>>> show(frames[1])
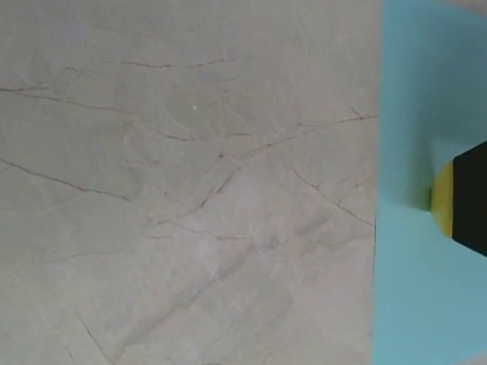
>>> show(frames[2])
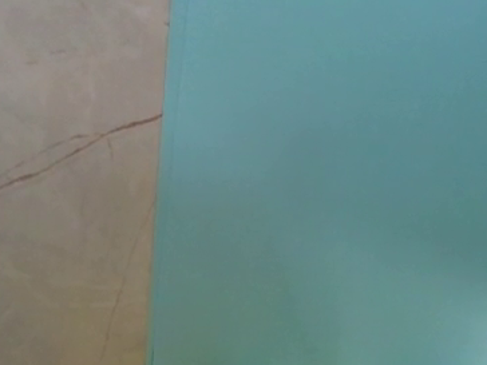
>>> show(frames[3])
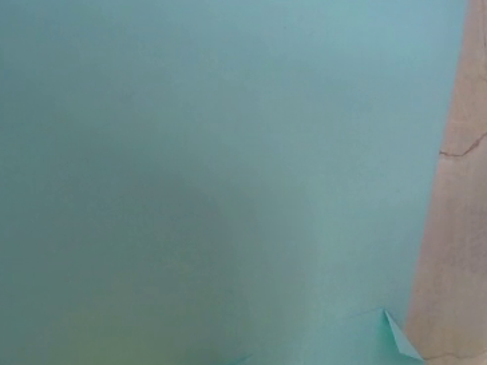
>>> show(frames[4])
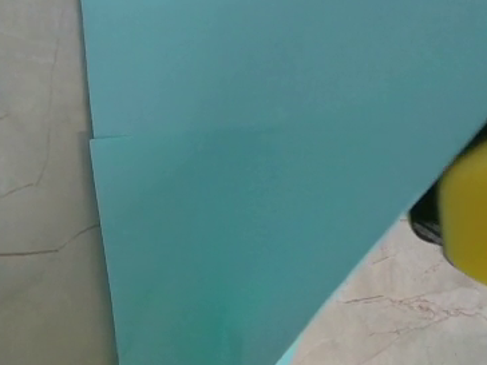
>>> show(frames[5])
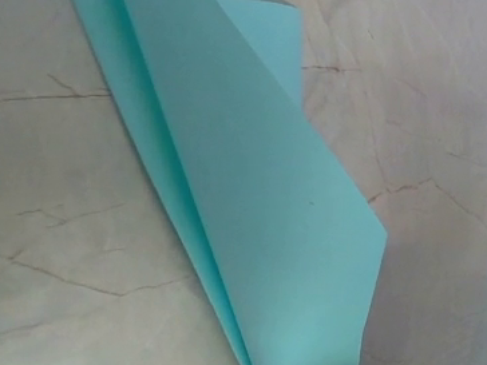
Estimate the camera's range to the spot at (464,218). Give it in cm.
Relative to the camera, the spot at (464,218) sits at a depth of 26.5 cm.

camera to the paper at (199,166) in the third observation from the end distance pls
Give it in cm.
The depth of the paper at (199,166) in the third observation from the end is 7.6 cm.

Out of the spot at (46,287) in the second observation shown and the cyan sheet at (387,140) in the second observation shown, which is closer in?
Comparing the spot at (46,287) in the second observation shown with the cyan sheet at (387,140) in the second observation shown, the nearer to the camera is the spot at (46,287) in the second observation shown.

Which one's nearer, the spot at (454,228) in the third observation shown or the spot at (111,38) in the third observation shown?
Between the spot at (111,38) in the third observation shown and the spot at (454,228) in the third observation shown, the nearer to the camera turns out to be the spot at (111,38) in the third observation shown.

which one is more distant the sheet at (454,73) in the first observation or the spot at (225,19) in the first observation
Comparing the spot at (225,19) in the first observation and the sheet at (454,73) in the first observation, the more distant object is the sheet at (454,73) in the first observation.

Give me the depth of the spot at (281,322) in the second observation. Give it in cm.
The spot at (281,322) in the second observation appears at a camera distance of 9.5 cm.

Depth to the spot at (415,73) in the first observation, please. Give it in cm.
Measured from the camera, the spot at (415,73) in the first observation is 25.5 cm away.

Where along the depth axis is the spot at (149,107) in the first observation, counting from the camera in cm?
The camera sees the spot at (149,107) in the first observation at a depth of 16.9 cm.

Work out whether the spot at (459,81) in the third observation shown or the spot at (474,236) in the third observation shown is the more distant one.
Of the spot at (459,81) in the third observation shown and the spot at (474,236) in the third observation shown, the one sitting further away is the spot at (474,236) in the third observation shown.

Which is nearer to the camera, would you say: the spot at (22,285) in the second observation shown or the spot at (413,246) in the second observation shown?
Between the spot at (22,285) in the second observation shown and the spot at (413,246) in the second observation shown, the lens is nearest to the spot at (22,285) in the second observation shown.

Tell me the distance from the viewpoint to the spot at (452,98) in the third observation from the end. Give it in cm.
Looking through the camera, the spot at (452,98) in the third observation from the end is about 11.9 cm away.

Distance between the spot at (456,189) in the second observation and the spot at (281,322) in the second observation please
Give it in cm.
The estimated distance from the spot at (281,322) in the second observation to the spot at (456,189) in the second observation is 6.0 cm.

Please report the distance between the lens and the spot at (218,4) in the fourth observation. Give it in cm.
The camera's distance to the spot at (218,4) in the fourth observation comes out to 10.5 cm.

